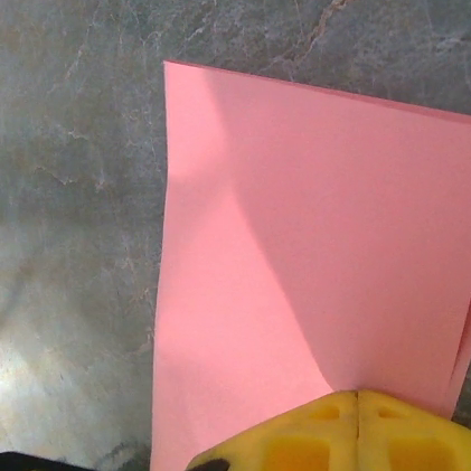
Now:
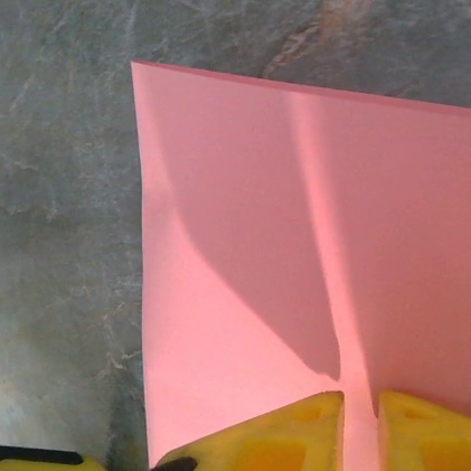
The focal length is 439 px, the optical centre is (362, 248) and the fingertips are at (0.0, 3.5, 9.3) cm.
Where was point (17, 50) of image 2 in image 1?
[72, 17]
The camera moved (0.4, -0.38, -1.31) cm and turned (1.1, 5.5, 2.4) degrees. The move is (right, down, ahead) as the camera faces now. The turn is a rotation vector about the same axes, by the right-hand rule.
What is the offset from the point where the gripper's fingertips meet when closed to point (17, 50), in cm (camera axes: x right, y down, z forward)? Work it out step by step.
Same point in image 1: (72, 17)
Lens distortion: small
Without the rotation = (72, 17) rotated by (-1.1, -5.5, -2.4) degrees = (0, 25)
Disparity in y = 25 - 50 = -25 px
Pixels from centre = 25 - 248 = -223 px
Depth = (focal length * move down - pixels from centre * move ahead) / disparity = (439 * (-0.38) - (-223) * (-1.31)) / (-25) = (-166.82 - 292.13) / (-25) = -458.95 / (-25) = 18.4 cm
Right of the camera ~ -14.6 cm
Down from the camera ~ -8.4 cm
From the fingertips = (right, down, depth) - fingertips = (-14.6, -8.4, 18.4) - (0.0, 3.5, 9.3) = (-14.6, -11.9, 9.1) cm
Is that point where the fingertips would close? no
